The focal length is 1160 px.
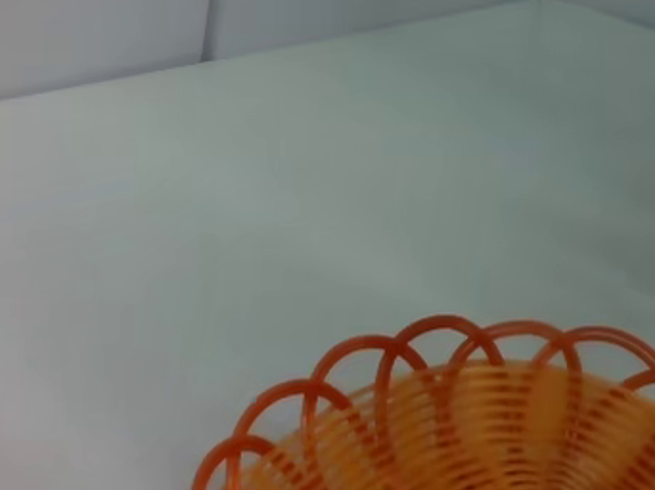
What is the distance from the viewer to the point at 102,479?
0.309 metres

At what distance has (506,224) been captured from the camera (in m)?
0.498

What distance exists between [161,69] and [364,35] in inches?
6.59

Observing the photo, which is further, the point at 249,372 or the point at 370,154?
the point at 370,154

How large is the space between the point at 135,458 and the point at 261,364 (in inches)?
2.47

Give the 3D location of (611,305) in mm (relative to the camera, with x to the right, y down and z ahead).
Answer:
(110, 23, 447)

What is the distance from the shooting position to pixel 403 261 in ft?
1.476

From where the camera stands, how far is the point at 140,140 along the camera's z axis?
51.1cm

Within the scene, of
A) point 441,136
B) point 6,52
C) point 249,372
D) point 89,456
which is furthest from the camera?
point 441,136

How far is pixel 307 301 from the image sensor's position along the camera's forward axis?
0.410 meters

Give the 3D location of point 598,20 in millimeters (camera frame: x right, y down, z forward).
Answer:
(199, -166, 856)

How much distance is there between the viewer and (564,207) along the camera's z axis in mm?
527

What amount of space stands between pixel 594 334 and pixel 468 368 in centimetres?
4.3

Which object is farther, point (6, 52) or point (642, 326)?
point (6, 52)

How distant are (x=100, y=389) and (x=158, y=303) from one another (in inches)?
2.14

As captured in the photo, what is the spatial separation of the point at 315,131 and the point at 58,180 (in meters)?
0.141

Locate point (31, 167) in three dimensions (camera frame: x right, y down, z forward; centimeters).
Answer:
(-11.7, -3.1, 46.9)

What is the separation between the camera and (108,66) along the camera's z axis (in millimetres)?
561

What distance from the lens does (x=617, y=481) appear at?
0.320 metres

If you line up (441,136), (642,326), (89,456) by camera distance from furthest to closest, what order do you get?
(441,136), (642,326), (89,456)

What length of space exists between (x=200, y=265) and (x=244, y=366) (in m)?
0.065

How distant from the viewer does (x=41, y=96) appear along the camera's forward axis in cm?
53.5

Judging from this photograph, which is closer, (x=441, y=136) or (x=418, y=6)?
(x=441, y=136)
